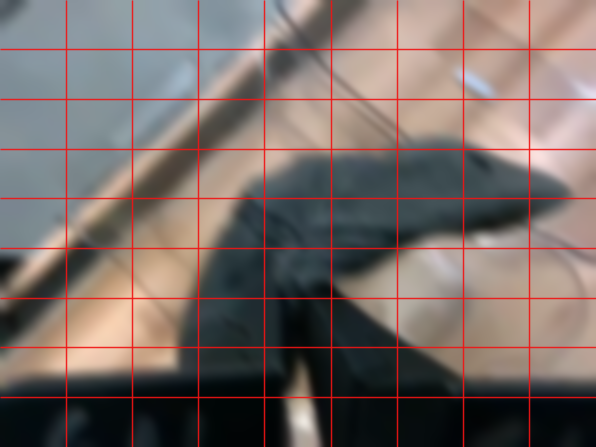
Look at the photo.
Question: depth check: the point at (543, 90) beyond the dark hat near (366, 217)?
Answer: Yes

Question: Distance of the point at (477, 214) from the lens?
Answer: 104mm

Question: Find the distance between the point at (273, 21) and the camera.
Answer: 315mm

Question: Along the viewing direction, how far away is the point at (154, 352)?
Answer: 307mm

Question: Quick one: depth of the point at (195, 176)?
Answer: 327mm

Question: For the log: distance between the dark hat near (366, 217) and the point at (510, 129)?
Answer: 277mm

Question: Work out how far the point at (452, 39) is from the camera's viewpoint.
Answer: 336mm

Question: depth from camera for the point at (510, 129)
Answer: 321mm

